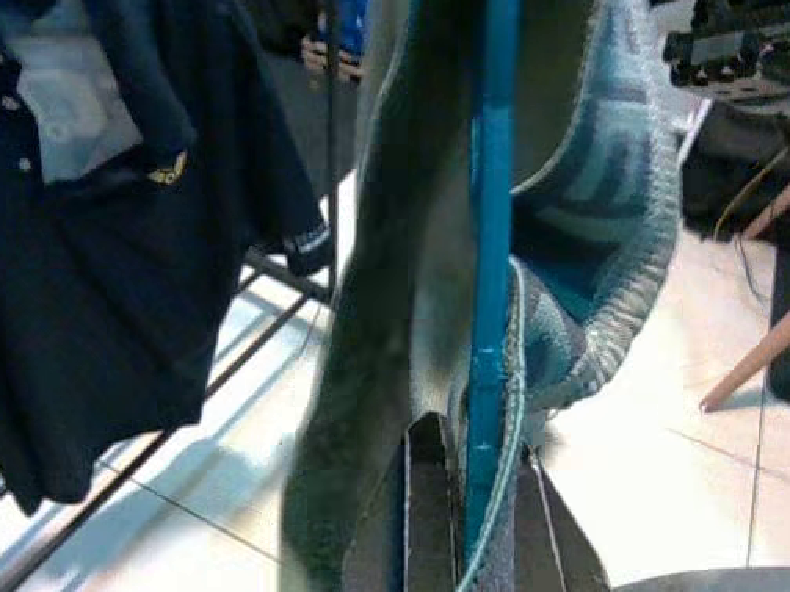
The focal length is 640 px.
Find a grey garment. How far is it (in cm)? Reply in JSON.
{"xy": [68, 86], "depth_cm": 47.9}
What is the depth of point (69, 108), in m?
0.489
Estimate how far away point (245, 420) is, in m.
1.078
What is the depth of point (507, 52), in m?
0.080
